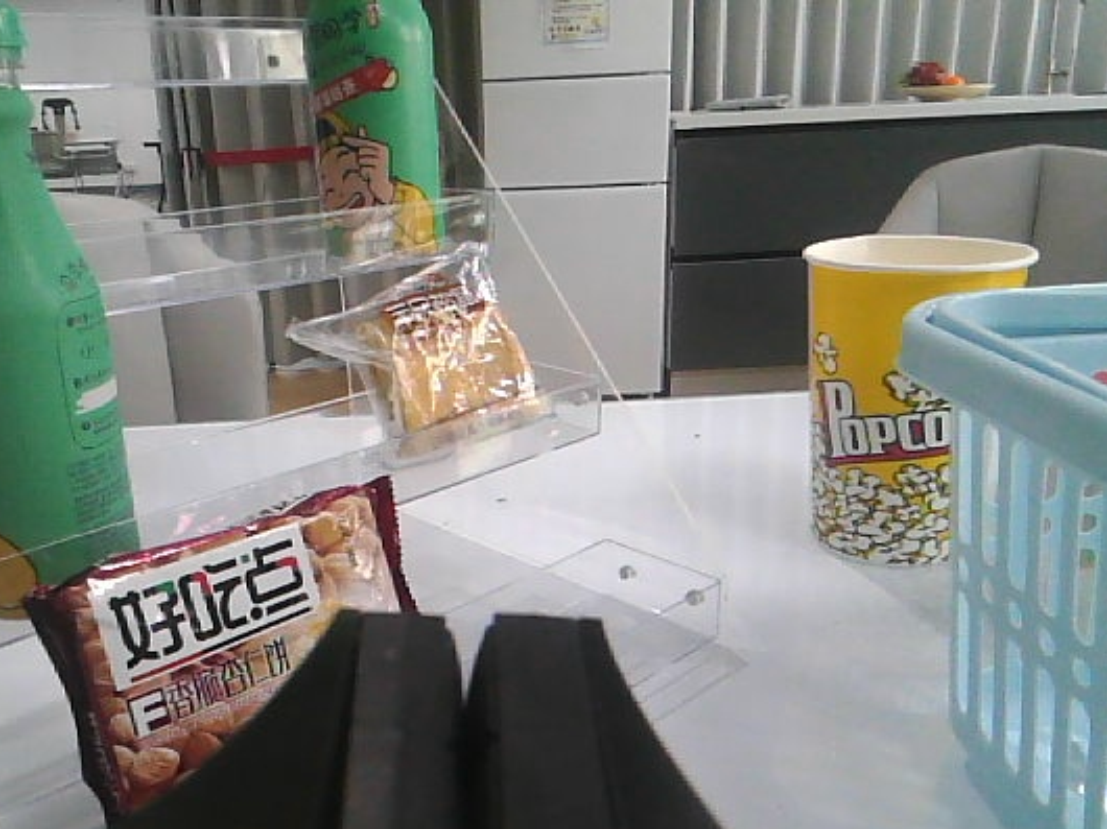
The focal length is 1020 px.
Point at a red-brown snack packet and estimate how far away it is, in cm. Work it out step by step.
Location: (172, 637)
Edges: (72, 703), (406, 589)
Size in pixels = √((406 − 72)² + (703 − 589)²) = 353 px
True size ≈ 13.0 cm
Distance from the camera = focal length × true size / size in pixels = 1020 × 13.0 / 353 = 37.6 cm
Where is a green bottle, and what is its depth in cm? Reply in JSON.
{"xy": [1, 312], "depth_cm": 33.5}
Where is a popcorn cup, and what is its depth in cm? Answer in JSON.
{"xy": [878, 427], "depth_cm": 57.2}
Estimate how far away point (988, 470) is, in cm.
36.2
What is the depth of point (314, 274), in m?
0.50
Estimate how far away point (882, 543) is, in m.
0.59
